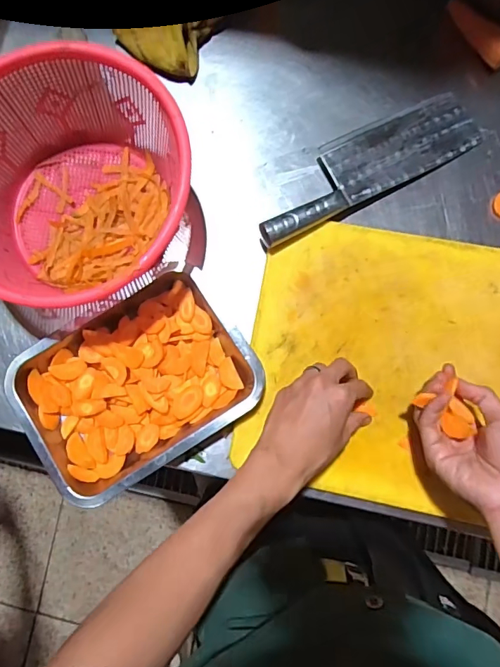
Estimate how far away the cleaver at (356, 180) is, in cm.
51.6
